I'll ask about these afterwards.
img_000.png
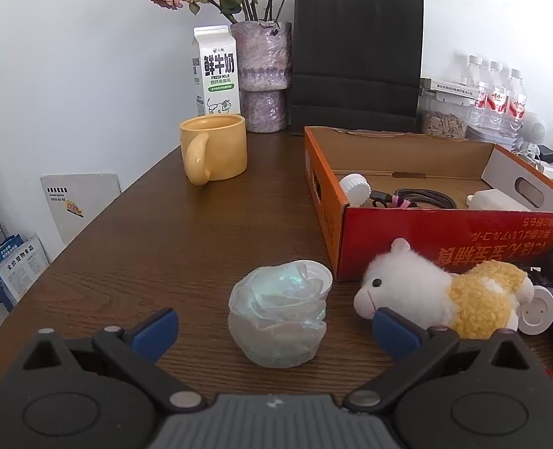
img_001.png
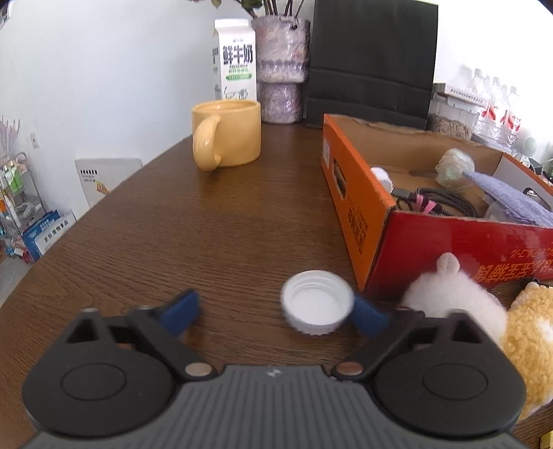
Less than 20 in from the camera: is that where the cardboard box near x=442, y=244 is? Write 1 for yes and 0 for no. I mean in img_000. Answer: 1
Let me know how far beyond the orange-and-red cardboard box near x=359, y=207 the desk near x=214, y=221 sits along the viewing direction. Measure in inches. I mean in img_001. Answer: Approximately 2.6 in.
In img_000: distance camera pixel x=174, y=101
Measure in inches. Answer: 28.3 in or so.
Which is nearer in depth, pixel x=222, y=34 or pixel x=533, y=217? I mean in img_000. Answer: Pixel x=533, y=217 is in front.
